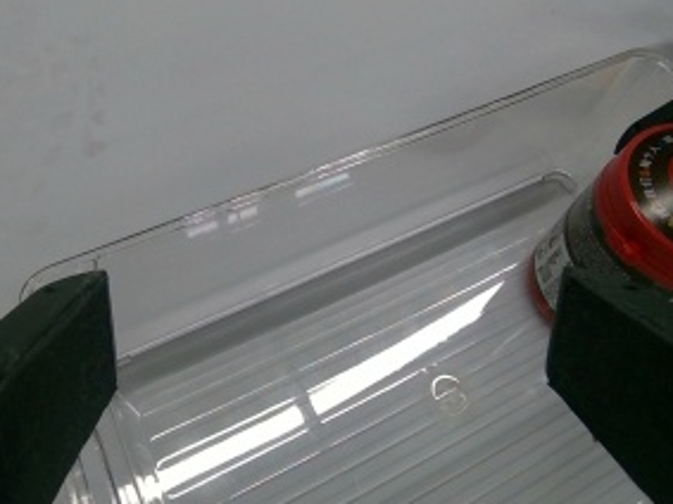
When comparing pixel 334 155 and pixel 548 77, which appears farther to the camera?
pixel 548 77

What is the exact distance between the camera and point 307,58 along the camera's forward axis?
0.32 meters

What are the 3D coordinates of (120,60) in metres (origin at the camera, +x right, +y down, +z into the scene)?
(-0.131, -0.116, 0.302)

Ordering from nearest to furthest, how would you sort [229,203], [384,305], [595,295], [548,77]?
[595,295], [384,305], [229,203], [548,77]

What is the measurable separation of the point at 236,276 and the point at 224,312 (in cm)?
1.9

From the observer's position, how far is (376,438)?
20.6 centimetres

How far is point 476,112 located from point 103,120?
8.33 inches

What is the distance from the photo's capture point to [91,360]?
8.2cm

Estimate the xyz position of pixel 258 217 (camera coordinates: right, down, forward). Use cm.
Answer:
(-3.9, -1.7, 25.4)

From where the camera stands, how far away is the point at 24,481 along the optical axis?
0.206ft

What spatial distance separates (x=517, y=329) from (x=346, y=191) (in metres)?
0.10

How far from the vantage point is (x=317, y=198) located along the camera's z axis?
264mm

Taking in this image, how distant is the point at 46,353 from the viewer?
68 millimetres

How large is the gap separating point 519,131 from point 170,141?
0.637 ft

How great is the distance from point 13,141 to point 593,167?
314 mm

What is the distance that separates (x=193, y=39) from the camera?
317mm

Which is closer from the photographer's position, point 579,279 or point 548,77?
point 579,279

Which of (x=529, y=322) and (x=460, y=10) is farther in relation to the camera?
(x=460, y=10)

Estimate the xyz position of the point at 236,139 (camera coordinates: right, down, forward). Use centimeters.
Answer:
(-5.5, -6.2, 28.0)

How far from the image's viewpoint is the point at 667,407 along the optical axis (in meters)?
0.08

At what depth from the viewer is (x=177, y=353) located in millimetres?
214

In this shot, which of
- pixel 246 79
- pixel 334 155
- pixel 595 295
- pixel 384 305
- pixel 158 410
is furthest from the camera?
pixel 246 79

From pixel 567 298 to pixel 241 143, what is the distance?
0.705 feet
